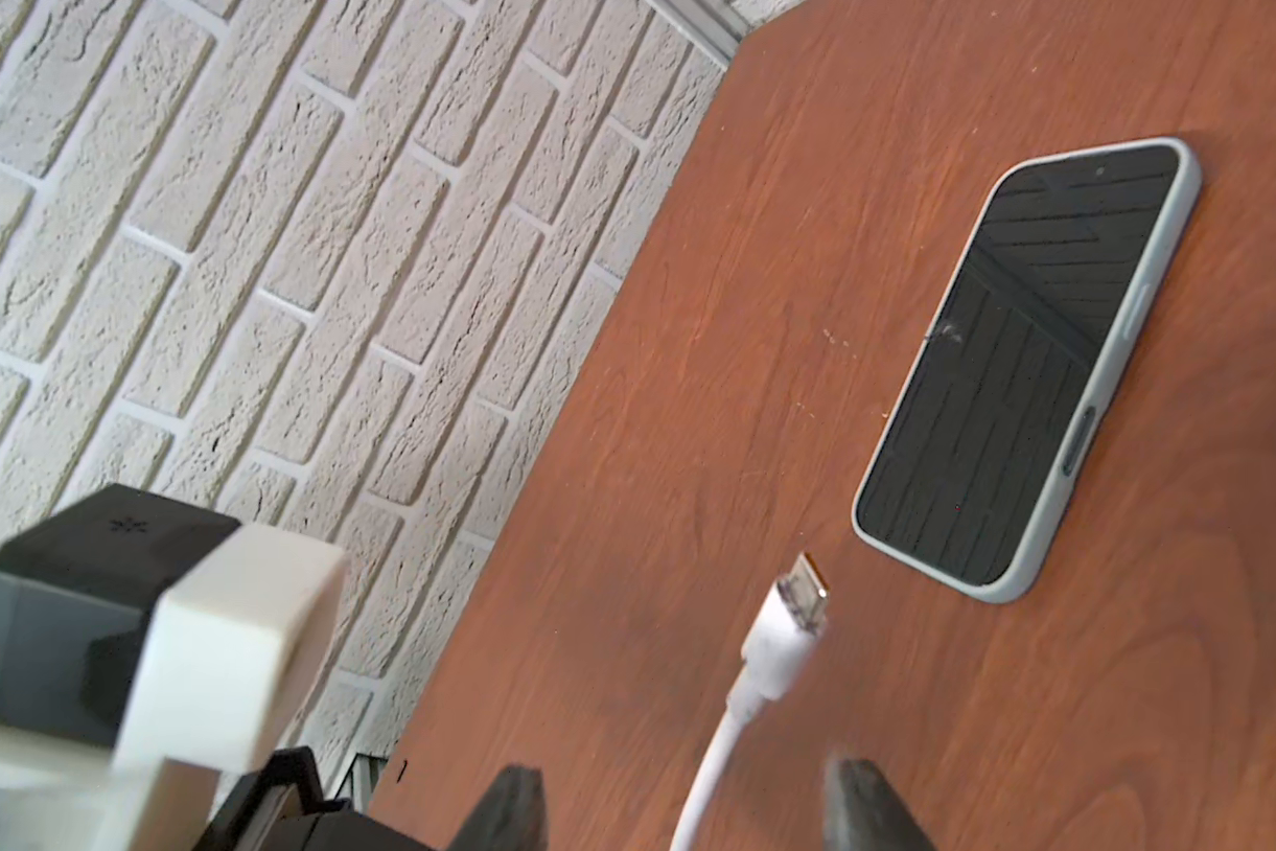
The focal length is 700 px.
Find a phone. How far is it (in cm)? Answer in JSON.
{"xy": [1022, 357], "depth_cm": 24.1}
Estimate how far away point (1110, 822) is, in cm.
17.0
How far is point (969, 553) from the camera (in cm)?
22.5
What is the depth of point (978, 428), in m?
0.244
